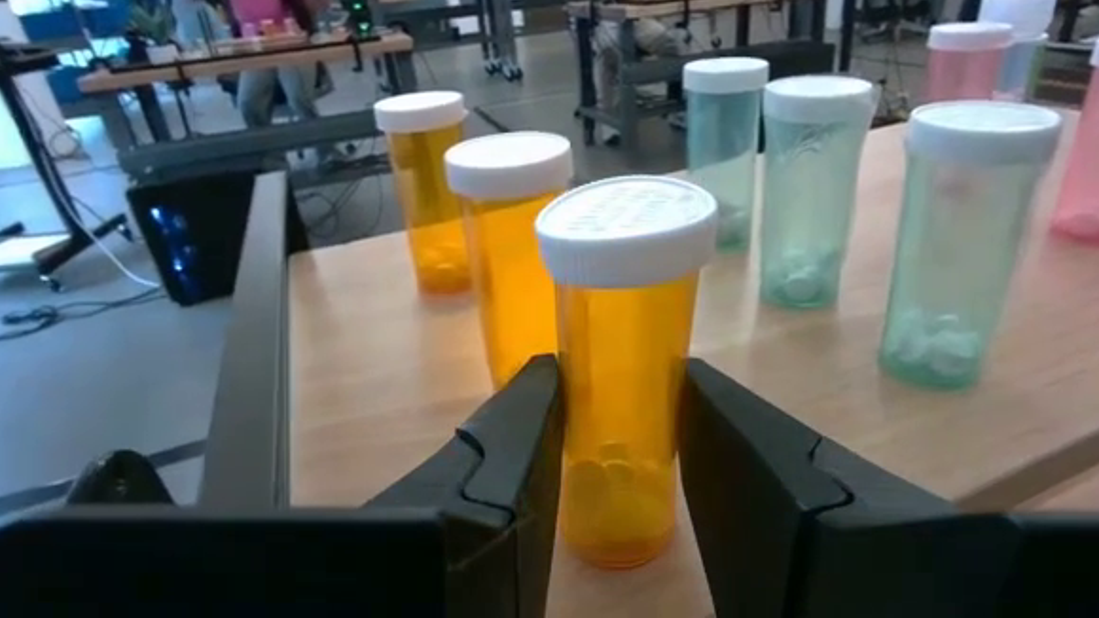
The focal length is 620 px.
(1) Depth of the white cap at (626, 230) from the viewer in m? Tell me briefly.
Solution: 0.083 m, roughly.
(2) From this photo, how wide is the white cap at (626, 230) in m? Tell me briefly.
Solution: Around 0.025 m, I'd say.
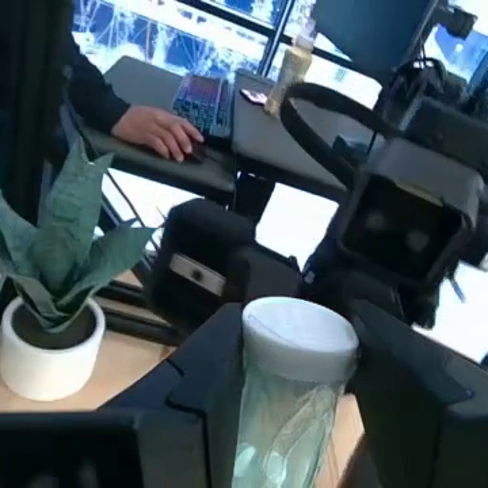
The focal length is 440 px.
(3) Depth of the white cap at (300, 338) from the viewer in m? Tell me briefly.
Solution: 0.092 m, roughly.
